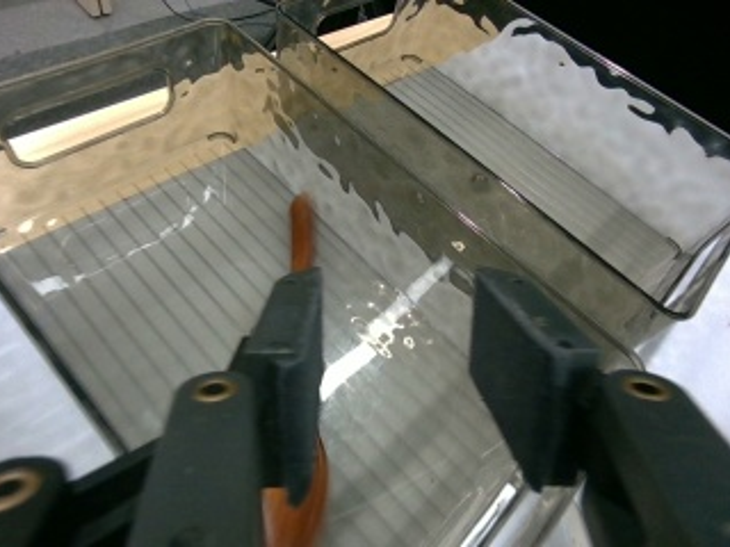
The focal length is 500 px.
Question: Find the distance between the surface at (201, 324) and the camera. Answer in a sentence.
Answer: The photo places the surface at (201, 324) at a depth of 23.7 centimetres.

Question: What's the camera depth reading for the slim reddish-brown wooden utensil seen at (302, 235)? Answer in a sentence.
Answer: The slim reddish-brown wooden utensil seen at (302, 235) lies at roughly 27.6 centimetres from the camera.

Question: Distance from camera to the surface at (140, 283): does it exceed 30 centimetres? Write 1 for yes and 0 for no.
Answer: 0

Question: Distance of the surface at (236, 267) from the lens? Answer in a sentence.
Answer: The surface at (236, 267) appears at a camera distance of 25.9 centimetres.

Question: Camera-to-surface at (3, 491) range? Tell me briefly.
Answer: The scene depth at the surface at (3, 491) is 5.4 centimetres.

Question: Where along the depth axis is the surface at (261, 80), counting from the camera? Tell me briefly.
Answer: The scene depth at the surface at (261, 80) is 26.4 centimetres.

